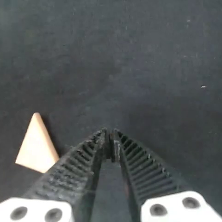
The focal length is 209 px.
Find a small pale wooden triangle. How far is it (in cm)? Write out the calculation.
Position in the image: (37, 145)
Edge pixels: (24, 137), (55, 148)
Size in pixels = √((55 - 24)² + (148 - 137)²) = 33 px
True size ≈ 2.3 cm
Distance = focal length × true size / size in pixels = 209 × 2.3 / 33 = 14.6 cm
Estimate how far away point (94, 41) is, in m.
0.15
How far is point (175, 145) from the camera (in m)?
0.15
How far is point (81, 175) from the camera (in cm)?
9.1
